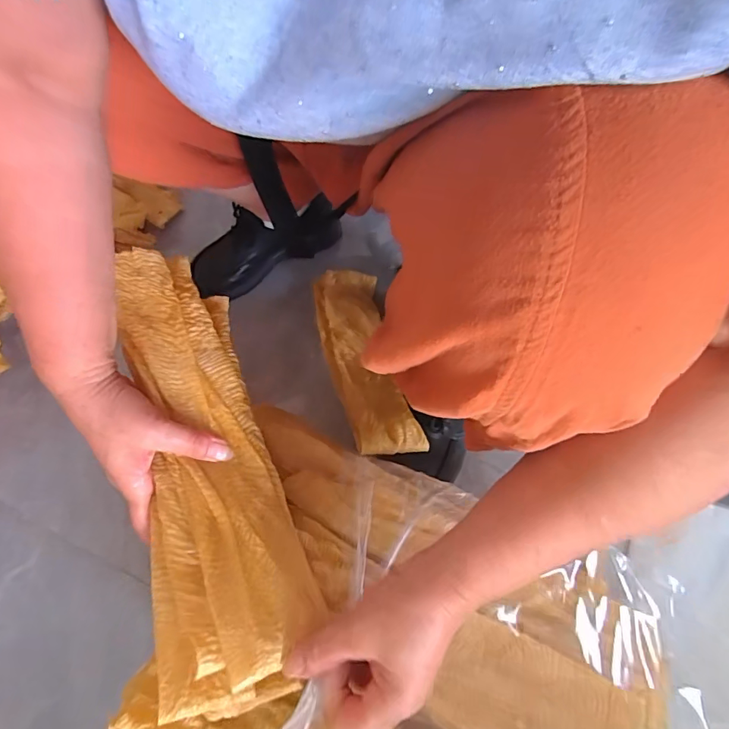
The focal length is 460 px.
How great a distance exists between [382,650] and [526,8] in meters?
0.305

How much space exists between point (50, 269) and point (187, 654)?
0.884ft

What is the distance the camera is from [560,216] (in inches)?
5.69

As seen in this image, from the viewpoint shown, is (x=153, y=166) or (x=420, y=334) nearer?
(x=420, y=334)

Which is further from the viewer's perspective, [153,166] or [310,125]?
[153,166]

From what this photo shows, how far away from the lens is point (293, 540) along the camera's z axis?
0.340m

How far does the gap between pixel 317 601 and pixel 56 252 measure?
293mm

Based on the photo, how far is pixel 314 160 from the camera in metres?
0.389

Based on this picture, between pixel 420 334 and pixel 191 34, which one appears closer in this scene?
pixel 420 334

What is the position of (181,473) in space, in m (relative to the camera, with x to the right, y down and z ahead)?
(-0.139, 0.083, 0.348)

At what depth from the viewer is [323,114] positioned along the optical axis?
0.714ft

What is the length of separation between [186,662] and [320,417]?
1.156 feet

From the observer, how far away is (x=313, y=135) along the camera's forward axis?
0.230m

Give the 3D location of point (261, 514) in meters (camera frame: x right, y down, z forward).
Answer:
(-0.077, 0.113, 0.344)

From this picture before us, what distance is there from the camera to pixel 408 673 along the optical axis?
0.847 ft

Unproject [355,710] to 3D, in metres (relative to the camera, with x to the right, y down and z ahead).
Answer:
(-0.005, 0.200, 0.265)

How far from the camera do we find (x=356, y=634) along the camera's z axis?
0.897ft

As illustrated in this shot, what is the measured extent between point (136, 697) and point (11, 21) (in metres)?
0.419

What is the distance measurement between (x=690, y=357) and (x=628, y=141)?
0.087m

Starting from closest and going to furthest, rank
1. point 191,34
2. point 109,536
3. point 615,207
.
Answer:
1. point 615,207
2. point 191,34
3. point 109,536

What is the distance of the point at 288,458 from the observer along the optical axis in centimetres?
42.7

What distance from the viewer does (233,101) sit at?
0.813 ft

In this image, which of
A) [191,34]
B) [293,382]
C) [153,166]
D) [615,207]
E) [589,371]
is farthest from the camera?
[293,382]
